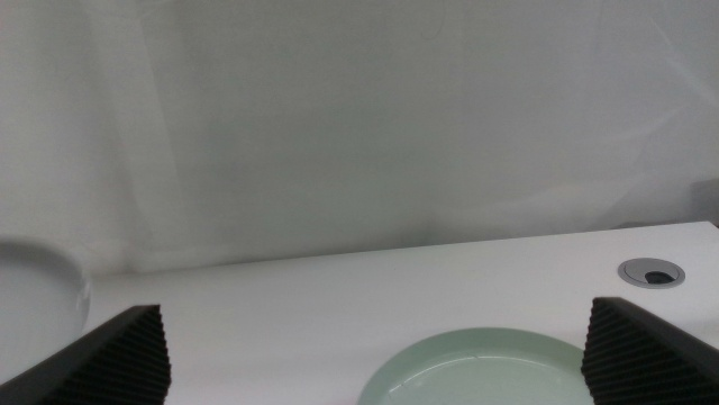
Up or down, in the image from the gripper's camera, to point the fingers at the mint green bowl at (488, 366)? Use a full sentence.
Answer: From the wrist cam's viewpoint, getting the tool on the mint green bowl means going down.
In order to align with the mint green bowl, should the arm translate left or right? Use a full sentence.
Answer: For alignment with the mint green bowl, the direction of travel is right.
